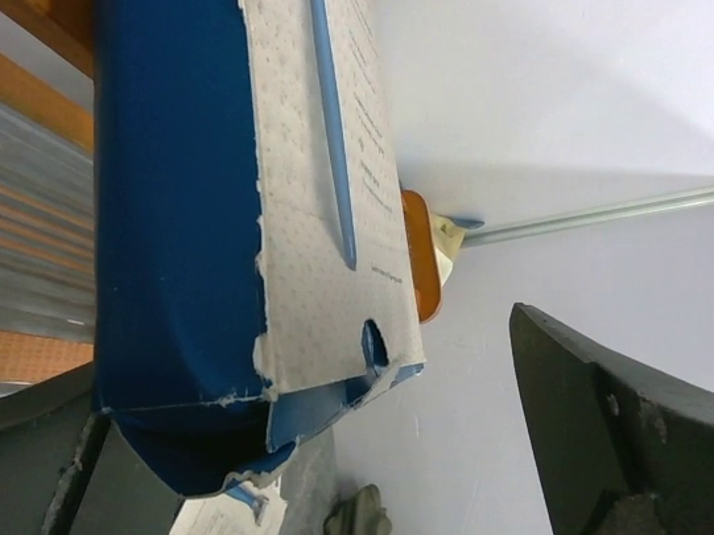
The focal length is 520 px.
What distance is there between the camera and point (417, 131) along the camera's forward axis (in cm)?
62.2

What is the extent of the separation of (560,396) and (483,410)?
97.2 centimetres

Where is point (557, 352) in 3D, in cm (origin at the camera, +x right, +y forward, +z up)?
(4.3, 11.1, -1.8)

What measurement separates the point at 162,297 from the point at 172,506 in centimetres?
6.7

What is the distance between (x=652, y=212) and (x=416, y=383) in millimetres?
583

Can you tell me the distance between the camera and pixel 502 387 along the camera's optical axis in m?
1.026

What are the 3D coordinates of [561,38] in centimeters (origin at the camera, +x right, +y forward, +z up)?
(19.3, 47.5, 21.6)

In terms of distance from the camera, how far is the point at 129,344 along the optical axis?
0.252ft

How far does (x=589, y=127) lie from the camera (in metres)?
0.666

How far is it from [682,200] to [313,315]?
1.113m

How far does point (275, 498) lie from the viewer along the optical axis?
62.6 centimetres

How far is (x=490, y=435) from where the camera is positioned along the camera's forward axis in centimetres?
101.5

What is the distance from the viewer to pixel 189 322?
76 millimetres

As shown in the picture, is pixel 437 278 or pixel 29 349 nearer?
pixel 29 349

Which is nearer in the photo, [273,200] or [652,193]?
[273,200]

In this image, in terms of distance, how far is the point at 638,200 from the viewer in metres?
0.996

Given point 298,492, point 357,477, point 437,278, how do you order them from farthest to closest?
point 357,477
point 298,492
point 437,278

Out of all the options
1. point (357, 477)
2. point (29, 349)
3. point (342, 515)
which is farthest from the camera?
point (357, 477)

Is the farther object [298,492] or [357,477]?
[357,477]

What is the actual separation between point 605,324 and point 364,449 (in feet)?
1.765

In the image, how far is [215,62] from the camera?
8.8 centimetres

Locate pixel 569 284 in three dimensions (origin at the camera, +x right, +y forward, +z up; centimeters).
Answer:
(42.5, 102.8, -3.4)
